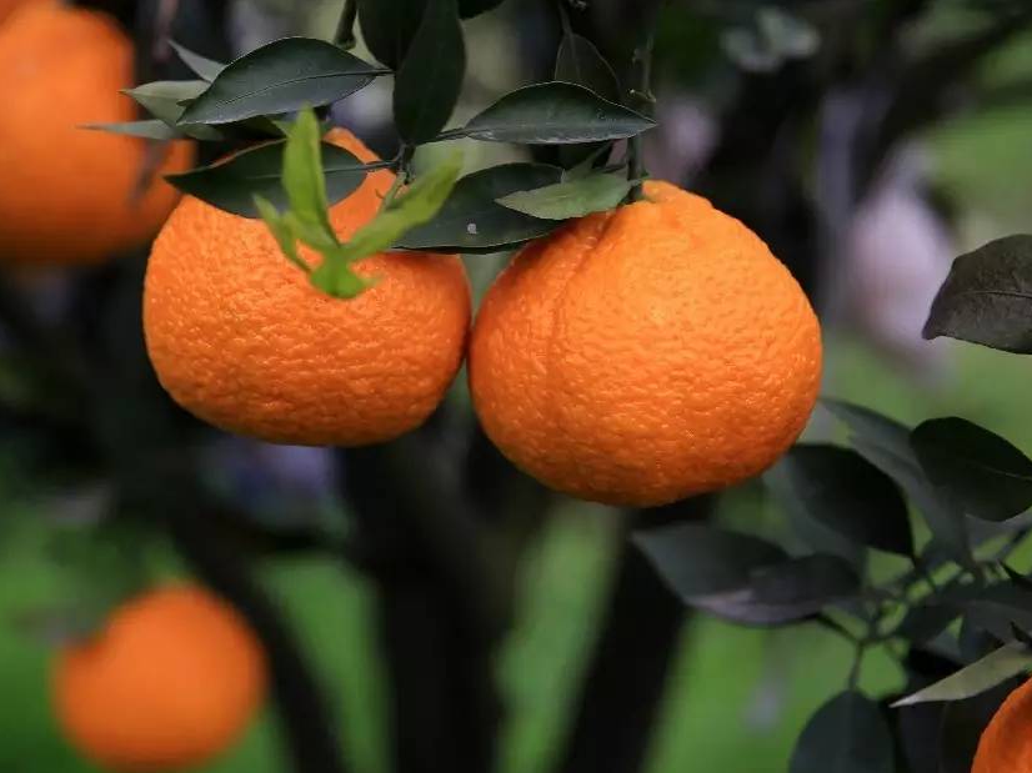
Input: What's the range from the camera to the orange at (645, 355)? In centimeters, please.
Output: ~54 centimeters.
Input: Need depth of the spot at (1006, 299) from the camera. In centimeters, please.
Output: ~56 centimeters.
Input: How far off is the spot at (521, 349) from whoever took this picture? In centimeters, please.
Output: ~55 centimeters.
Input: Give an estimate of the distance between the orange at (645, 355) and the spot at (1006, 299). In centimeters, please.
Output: ~9 centimeters.
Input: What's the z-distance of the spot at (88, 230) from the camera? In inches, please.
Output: ~28 inches.
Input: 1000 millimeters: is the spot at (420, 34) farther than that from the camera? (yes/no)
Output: No.
